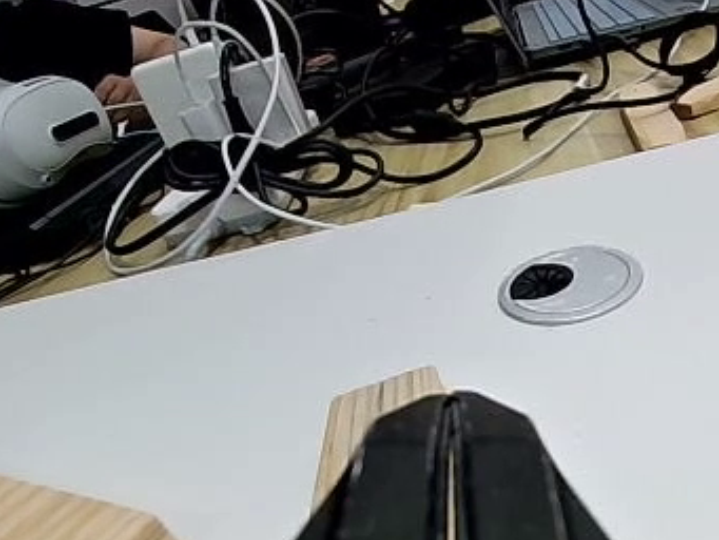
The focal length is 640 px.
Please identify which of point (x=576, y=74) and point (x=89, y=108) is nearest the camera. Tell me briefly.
Closer: point (x=576, y=74)

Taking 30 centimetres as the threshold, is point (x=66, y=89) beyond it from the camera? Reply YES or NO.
YES

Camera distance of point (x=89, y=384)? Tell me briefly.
It's 31.8 centimetres away.

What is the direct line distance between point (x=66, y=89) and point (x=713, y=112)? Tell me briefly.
Estimated: 53.8 centimetres.

